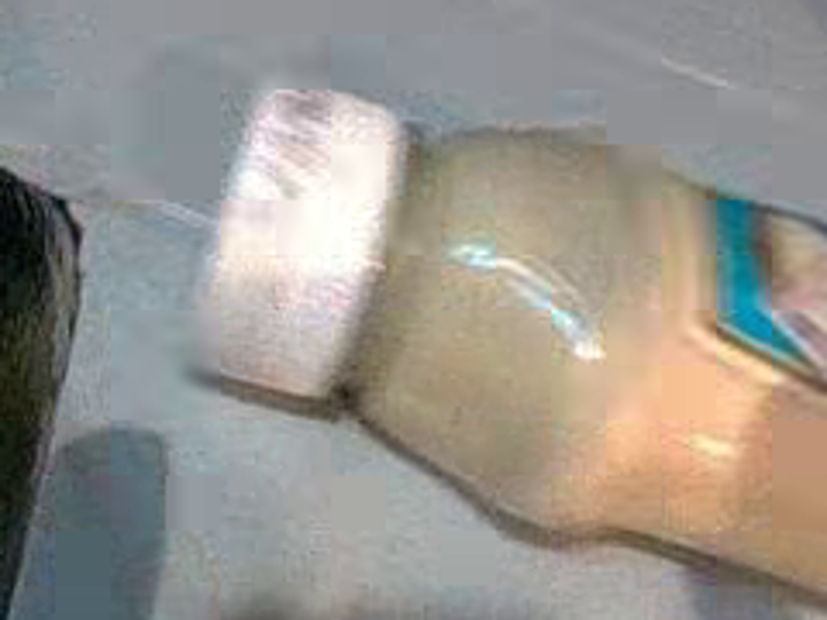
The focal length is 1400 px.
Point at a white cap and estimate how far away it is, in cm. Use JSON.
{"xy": [315, 187], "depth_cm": 16.4}
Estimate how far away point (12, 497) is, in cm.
8.8
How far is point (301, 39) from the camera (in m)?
0.268
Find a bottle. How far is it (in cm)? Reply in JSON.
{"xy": [621, 349], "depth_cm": 16.0}
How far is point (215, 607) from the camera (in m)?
0.161
